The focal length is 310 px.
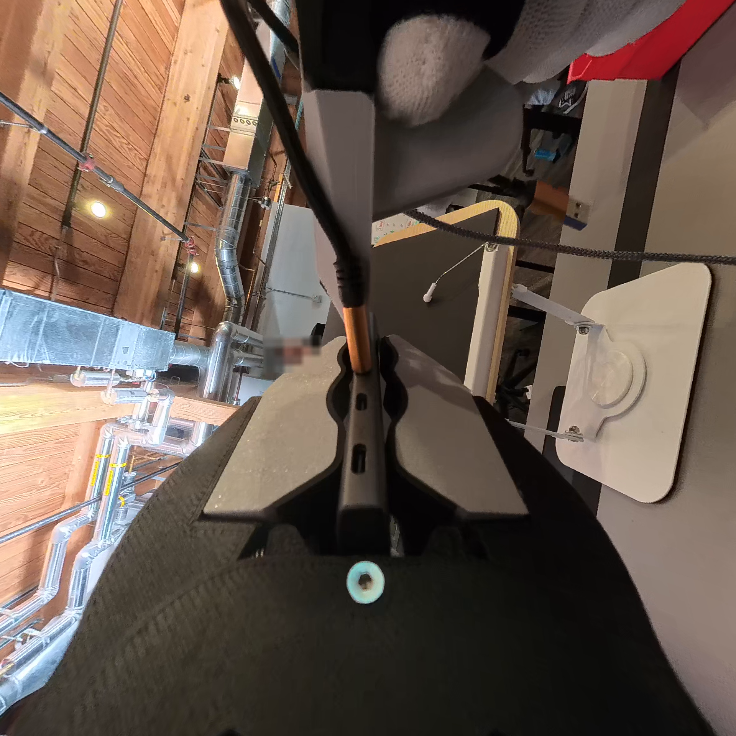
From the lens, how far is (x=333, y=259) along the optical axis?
90 millimetres

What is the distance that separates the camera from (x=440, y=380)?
100mm

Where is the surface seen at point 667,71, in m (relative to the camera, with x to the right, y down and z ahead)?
(0.351, -0.348, 0.363)

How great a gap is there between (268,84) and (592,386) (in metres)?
0.42

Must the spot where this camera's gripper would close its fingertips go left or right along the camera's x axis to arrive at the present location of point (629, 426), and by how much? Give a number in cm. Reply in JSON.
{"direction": "right", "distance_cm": 26.4}

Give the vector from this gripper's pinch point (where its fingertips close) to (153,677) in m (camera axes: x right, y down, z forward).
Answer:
(-0.028, 0.051, -0.103)

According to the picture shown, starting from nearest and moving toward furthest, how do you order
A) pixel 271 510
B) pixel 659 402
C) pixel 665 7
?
pixel 271 510 < pixel 665 7 < pixel 659 402

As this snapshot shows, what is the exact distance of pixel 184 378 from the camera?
3.41 m

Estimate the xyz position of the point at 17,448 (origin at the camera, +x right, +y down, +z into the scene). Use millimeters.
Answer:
(-2583, 595, 2278)

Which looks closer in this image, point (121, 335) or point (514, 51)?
point (514, 51)

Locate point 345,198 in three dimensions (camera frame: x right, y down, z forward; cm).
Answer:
(-0.6, -4.3, 7.8)

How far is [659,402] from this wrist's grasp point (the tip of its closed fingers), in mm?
308

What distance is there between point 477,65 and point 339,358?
0.08 metres

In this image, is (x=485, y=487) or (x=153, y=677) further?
(x=485, y=487)

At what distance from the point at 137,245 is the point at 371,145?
3.64 meters

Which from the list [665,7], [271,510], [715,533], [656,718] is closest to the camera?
[656,718]

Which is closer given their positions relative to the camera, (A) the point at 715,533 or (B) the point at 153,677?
(B) the point at 153,677

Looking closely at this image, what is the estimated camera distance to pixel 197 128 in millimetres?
2890

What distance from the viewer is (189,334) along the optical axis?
390.4 cm

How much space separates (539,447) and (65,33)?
11.897 ft

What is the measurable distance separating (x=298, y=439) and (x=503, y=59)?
11.2 centimetres

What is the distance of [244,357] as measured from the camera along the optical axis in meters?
3.45

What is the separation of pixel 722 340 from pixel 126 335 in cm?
253.6

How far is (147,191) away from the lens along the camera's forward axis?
285.1 cm

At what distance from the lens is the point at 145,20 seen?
256.9 cm

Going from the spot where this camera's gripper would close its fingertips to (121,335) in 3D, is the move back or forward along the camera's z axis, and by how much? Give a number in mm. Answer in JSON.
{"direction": "forward", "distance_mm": 1802}

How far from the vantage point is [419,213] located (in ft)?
0.47
